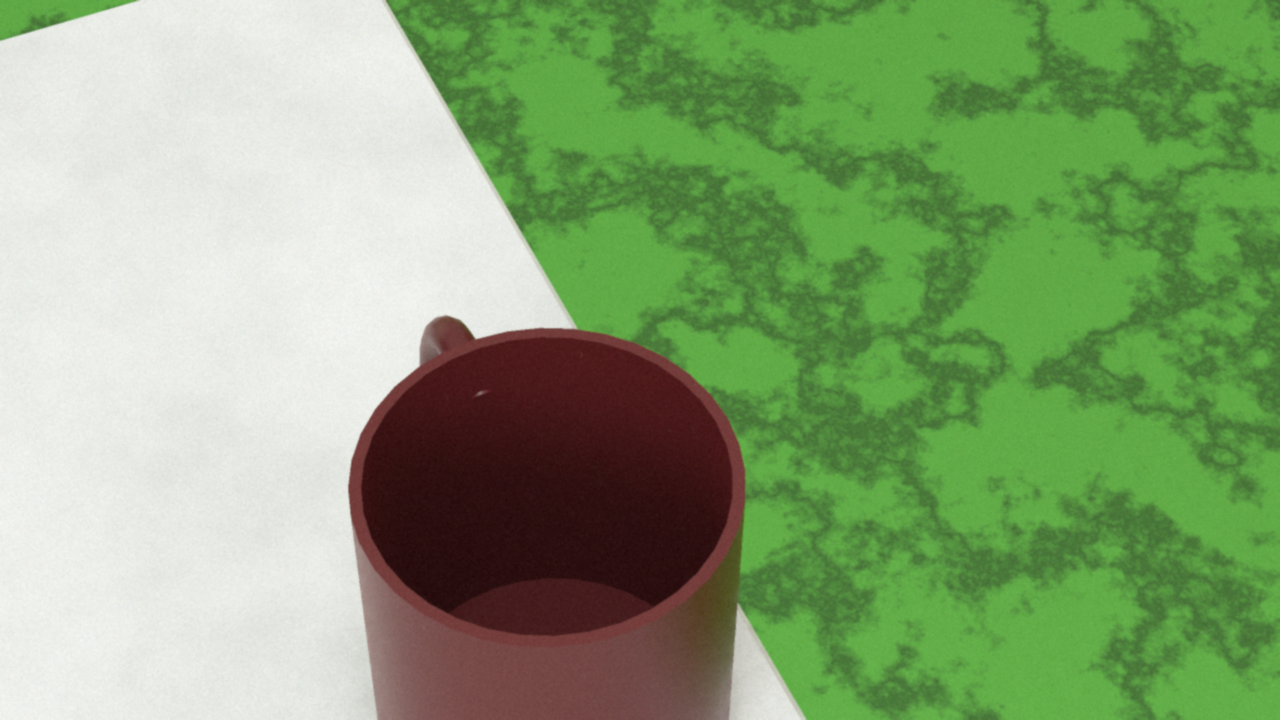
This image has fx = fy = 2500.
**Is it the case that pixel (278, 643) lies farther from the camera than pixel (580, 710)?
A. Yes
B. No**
A. Yes

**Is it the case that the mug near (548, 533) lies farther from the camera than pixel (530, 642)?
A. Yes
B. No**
A. Yes

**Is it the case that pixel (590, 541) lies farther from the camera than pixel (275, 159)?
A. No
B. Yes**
A. No

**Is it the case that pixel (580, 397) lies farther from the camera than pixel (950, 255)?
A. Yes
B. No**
B. No

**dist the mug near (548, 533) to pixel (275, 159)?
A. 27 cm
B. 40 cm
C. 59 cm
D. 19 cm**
D. 19 cm

